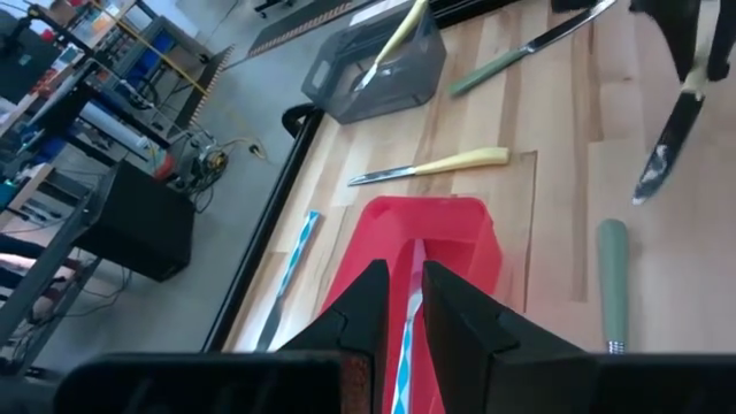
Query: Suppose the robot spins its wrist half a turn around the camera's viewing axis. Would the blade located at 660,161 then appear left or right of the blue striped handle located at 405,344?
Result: Left.
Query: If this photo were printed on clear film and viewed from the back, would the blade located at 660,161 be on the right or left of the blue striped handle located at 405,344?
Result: Left.
